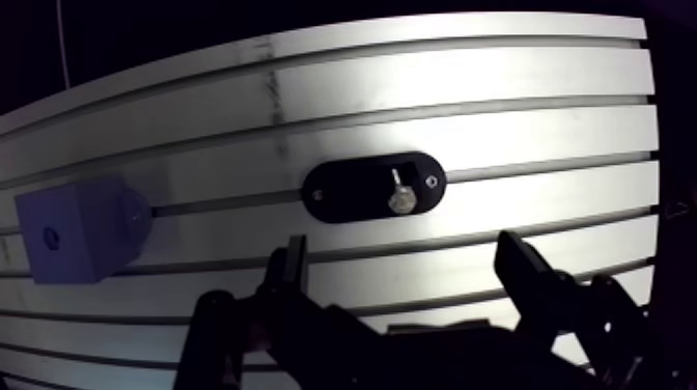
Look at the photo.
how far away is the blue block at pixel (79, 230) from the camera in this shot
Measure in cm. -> Approximately 24.3cm.
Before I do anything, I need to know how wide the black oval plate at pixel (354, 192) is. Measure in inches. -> roughly 1.7in
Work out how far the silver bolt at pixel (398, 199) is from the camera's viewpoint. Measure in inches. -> Approximately 9.4in.
